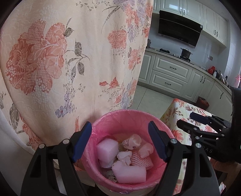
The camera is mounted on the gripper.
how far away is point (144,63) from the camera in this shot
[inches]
It's roughly 63.4 inches from the lens.
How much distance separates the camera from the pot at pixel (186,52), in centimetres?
Somewhere near 129.6 centimetres.
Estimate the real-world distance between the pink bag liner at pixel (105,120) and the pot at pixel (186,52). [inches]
That's roughly 76.4 inches.
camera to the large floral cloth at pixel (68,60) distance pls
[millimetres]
That's 130 millimetres.
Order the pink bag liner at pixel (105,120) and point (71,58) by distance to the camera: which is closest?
Point (71,58) is closest.
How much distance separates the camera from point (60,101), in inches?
Looks like 4.7 inches.
